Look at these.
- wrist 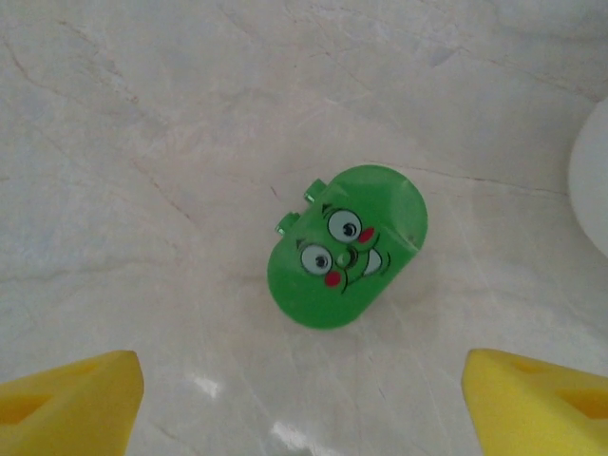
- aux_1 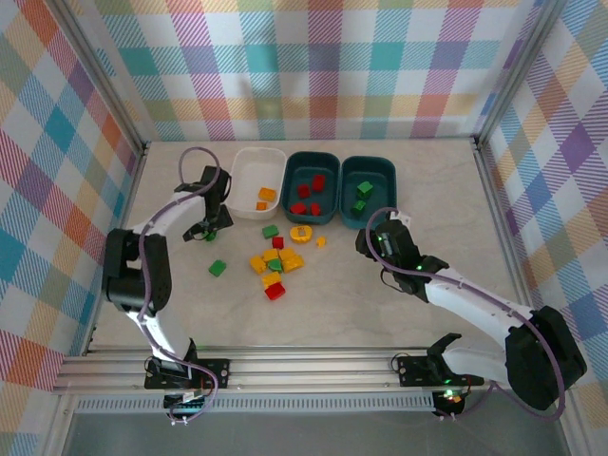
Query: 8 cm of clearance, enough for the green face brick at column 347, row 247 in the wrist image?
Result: yes
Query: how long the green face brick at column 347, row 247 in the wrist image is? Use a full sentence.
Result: The span of the green face brick at column 347, row 247 in the wrist image along its longest direction is 6.3 cm.
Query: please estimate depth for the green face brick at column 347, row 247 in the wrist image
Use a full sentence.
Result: The depth of the green face brick at column 347, row 247 in the wrist image is 12.7 cm.
